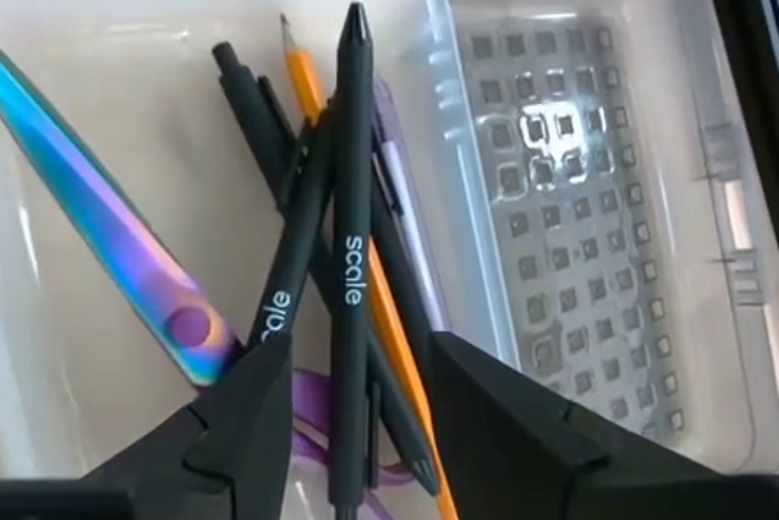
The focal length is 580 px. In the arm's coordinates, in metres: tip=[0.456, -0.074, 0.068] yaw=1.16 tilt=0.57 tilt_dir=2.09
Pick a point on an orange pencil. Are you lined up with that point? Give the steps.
Orange pencil: at (298, 62)
Spot straight below the gripper: (267, 347)
Error right in the picture ≈ 0.005 m
Error up in the picture ≈ 0.087 m
Picture right, in the arm's axes = (cos(yaw), sin(yaw)) = (cos(1.16), sin(1.16)) = (0.399, 0.917)
Picture up, in the arm's axes = (-sin(yaw), cos(yaw)) = (-0.917, 0.399)
Move = error right × picture right + error up × picture up = 0.005 × (0.399, 0.917) + 0.087 × (-0.917, 0.399) = (-0.078, 0.039) m
Target = tip + move = (0.456, -0.074) + (-0.078, 0.039) = (0.378, -0.035) m
Distance to move = √((-0.078)² + 0.039²) = 0.087 m
Lined up (within 0.02 m)? 0.087 ≥ 0.02, so no
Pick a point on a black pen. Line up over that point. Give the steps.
Black pen: at (353, 53)
Spot straight below the gripper: (267, 347)
Error right in the picture ≈ 0.012 m
Error up in the picture ≈ 0.080 m
Picture right, in the arm's axes = (cos(yaw), sin(yaw)) = (cos(1.16), sin(1.16)) = (0.399, 0.917)
Picture up, in the arm's axes = (-sin(yaw), cos(yaw)) = (-0.917, 0.399)
Move = error right × picture right + error up × picture up = 0.012 × (0.399, 0.917) + 0.080 × (-0.917, 0.399) = (-0.069, 0.043) m
Target = tip + move = (0.456, -0.074) + (-0.069, 0.043) = (0.387, -0.031) m
Distance to move = √((-0.069)² + 0.043²) = 0.081 m
Lined up already (within 0.02 m)? 0.081 ≥ 0.02, so no
